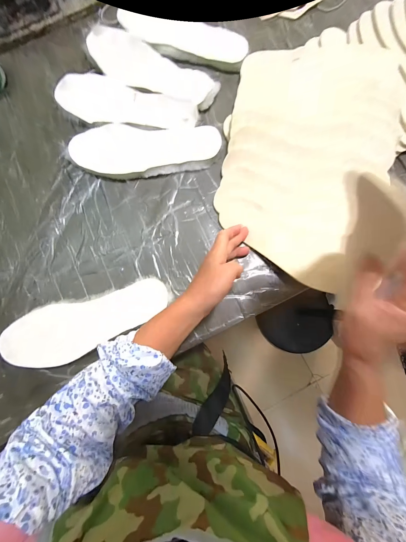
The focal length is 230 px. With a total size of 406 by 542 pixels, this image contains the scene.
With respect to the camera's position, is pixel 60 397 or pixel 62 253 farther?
pixel 62 253

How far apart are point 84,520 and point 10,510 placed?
5.9 cm

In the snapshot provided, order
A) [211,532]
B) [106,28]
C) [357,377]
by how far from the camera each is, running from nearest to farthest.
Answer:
[211,532] < [357,377] < [106,28]

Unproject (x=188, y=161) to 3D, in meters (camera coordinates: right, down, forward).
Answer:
(-0.024, -0.186, 0.395)

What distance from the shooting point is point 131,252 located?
1.270ft

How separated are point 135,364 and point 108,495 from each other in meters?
0.105

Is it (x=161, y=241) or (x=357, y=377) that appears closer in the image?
(x=357, y=377)

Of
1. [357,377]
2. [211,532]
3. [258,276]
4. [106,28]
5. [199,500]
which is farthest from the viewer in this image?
[106,28]

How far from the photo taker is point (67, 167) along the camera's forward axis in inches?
15.98

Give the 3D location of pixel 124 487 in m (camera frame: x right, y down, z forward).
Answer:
(-0.071, 0.195, 0.209)

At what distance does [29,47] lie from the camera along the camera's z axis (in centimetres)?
43.9

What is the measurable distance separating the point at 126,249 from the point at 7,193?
0.237 m

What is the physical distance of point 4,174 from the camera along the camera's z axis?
1.338 ft

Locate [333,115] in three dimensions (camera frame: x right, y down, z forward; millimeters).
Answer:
(204, -243, 362)

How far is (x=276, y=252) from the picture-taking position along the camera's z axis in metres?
0.381

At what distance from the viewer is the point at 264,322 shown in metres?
1.113

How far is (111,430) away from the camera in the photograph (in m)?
0.249

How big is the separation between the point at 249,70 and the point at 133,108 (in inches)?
8.25

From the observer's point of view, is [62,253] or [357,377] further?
[62,253]

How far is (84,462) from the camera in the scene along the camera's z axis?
23.1 cm

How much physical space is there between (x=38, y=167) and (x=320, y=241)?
49.4cm

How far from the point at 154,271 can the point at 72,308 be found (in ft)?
0.455

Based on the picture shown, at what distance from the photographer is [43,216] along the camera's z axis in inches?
15.63
